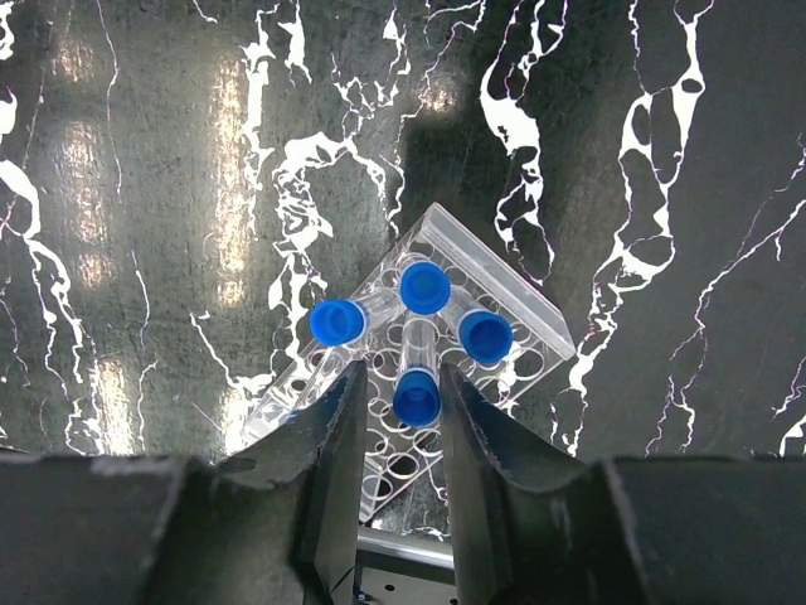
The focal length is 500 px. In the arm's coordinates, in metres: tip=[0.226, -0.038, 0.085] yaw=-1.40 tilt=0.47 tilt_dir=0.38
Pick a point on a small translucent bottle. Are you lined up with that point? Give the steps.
Small translucent bottle: at (482, 330)
Where the gripper would land: (402, 372)
Error right in the image ≈ 0.023 m
Error up in the image ≈ 0.020 m
Image right, in the arm's axes = (cos(yaw), sin(yaw)) = (cos(-1.40), sin(-1.40)) = (0.170, -0.985)
Image up, in the arm's axes = (-sin(yaw), cos(yaw)) = (0.985, 0.170)
Move = error right · image right + error up · image up = 0.023 · (0.170, -0.985) + 0.020 · (0.985, 0.170) = (0.024, -0.019) m
Target = tip + move = (0.226, -0.038) + (0.024, -0.019) = (0.250, -0.057) m
Length of the move = √(0.024² + (-0.019)²) = 0.031 m
Lined up (within 0.02 m)? 0.031 ≥ 0.02, so no
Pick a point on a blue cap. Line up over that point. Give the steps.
Blue cap: at (423, 282)
Where the gripper would land: (402, 372)
Error right in the image ≈ 0.008 m
Error up in the image ≈ 0.033 m
Image right, in the arm's axes = (cos(yaw), sin(yaw)) = (cos(-1.40), sin(-1.40)) = (0.170, -0.985)
Image up, in the arm's axes = (-sin(yaw), cos(yaw)) = (0.985, 0.170)
Move = error right · image right + error up · image up = 0.008 · (0.170, -0.985) + 0.033 · (0.985, 0.170) = (0.034, -0.002) m
Target = tip + move = (0.226, -0.038) + (0.034, -0.002) = (0.260, -0.040) m
Length of the move = √(0.034² + (-0.002)²) = 0.034 m
Lined up already (within 0.02 m)? 0.034 ≥ 0.02, so no
